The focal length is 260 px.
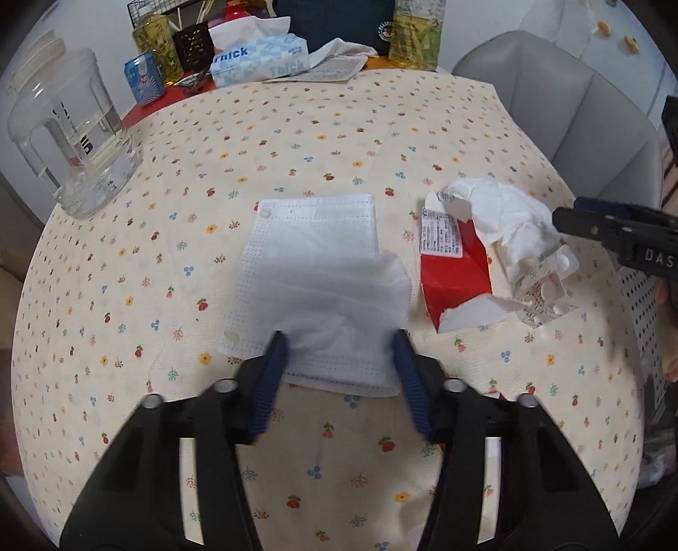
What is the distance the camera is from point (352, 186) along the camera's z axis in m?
0.177

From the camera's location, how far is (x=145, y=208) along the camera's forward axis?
6.91 inches

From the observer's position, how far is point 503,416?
62 mm

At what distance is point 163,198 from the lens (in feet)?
0.589

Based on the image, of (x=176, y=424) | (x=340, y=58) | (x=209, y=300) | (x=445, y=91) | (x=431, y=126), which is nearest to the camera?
(x=176, y=424)

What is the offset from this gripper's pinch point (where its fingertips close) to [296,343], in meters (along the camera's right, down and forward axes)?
(-0.021, 0.000, -0.007)

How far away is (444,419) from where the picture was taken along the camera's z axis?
6.5 centimetres

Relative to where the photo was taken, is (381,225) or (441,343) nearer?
(441,343)

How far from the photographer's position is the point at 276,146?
20.2 cm

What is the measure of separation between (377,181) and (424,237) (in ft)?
0.185

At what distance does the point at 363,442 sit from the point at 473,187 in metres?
0.171

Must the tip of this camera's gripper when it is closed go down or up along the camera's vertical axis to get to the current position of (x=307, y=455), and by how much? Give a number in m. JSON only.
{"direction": "down", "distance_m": 0.051}

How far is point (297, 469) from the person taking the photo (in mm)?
96

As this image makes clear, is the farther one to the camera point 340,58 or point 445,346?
point 340,58

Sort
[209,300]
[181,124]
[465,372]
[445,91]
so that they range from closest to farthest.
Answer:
[465,372]
[209,300]
[181,124]
[445,91]

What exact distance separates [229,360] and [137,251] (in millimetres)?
121

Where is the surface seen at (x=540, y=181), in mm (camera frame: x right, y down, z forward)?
(203, -91, 192)

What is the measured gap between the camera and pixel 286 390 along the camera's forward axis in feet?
0.376

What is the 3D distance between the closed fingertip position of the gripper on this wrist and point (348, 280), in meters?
0.031

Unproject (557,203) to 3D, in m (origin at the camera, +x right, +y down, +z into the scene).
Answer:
(0.212, -0.066, 0.179)

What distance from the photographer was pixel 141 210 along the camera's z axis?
6.90 inches

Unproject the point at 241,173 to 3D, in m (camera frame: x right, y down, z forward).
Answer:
(-0.077, -0.077, 0.187)

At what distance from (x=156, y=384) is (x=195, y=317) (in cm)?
4.9

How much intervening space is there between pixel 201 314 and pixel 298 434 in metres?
0.084

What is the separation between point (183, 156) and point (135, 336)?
0.577 ft

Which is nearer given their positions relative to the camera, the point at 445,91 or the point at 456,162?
the point at 456,162

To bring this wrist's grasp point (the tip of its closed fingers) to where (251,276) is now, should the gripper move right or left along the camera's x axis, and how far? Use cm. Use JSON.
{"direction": "left", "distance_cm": 5.0}
